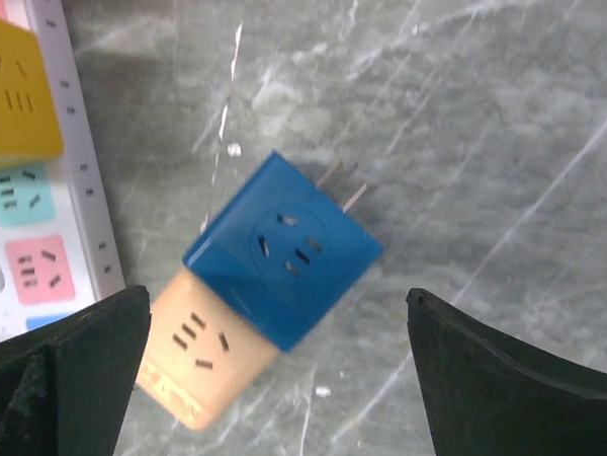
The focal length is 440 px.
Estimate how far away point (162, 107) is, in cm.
23.2
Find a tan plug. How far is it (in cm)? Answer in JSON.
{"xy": [205, 357], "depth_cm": 19.1}
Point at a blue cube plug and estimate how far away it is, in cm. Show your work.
Pixel: (283, 252)
Endpoints: (232, 307), (330, 199)
Size in pixels = √((330 − 232)² + (307 − 199)²) = 146 px
Real size ≈ 5.8 cm
Depth = focal length × real size ÷ size in pixels = 440 × 5.8 ÷ 146 = 17.5 cm
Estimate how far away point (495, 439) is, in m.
0.084
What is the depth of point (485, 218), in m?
0.220
